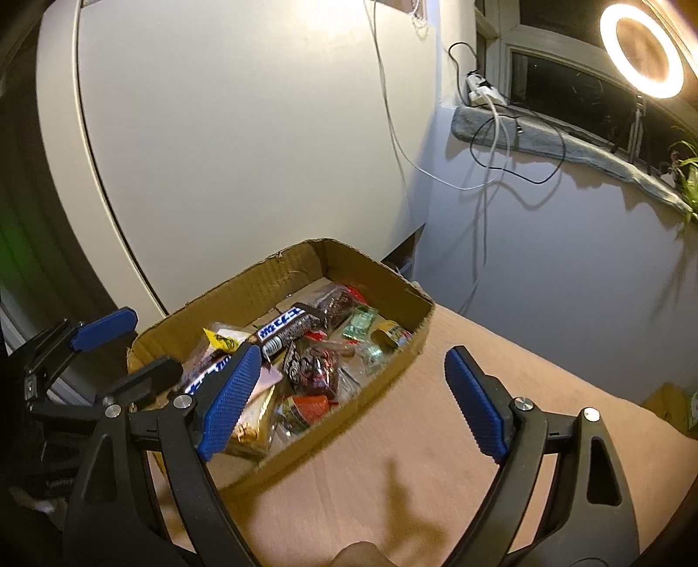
Estimate how far from the lens the spot at (518, 309) is. Measure in centimetres. Roughly is fine. Tell me briefly.
Answer:
The scene depth at the spot at (518, 309) is 62 cm.
quick check: the spot at (419, 294) or the spot at (150, 392) closer to cam? Use a full sentence.
Answer:
Between the spot at (419, 294) and the spot at (150, 392), the one closer to the camera is the spot at (150, 392).
dist the spot at (556, 167) to the spot at (419, 294)? Measure in centimetres. Roughly is fine. Use a full sentence.
Answer:
In the real scene, the spot at (556, 167) and the spot at (419, 294) are separated by 47 cm, point to point.
camera to the spot at (457, 105) distance pls
Measure in centimetres. Roughly is fine. Use a full sentence.
Answer:
Looking through the camera, the spot at (457, 105) is about 56 cm away.
